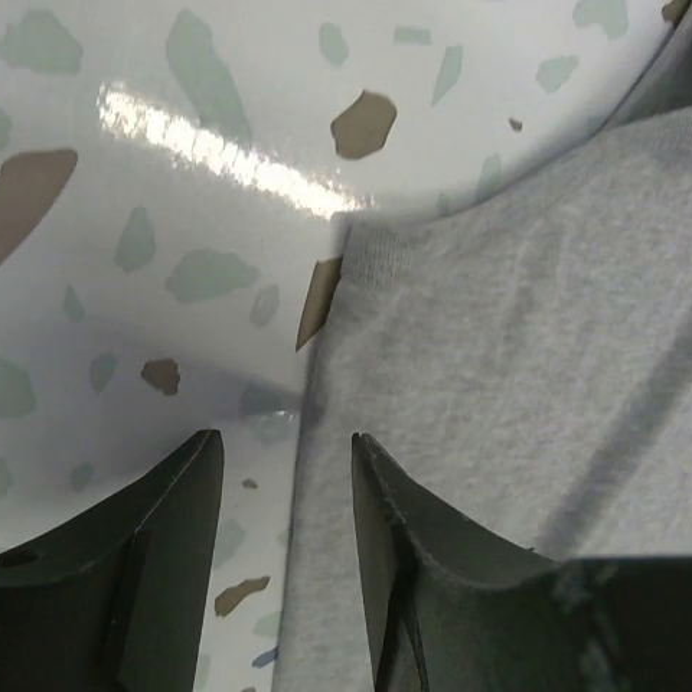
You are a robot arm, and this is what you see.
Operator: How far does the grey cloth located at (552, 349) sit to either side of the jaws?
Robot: 3.6 in to the right
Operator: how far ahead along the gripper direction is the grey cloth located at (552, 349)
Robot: 2.0 in
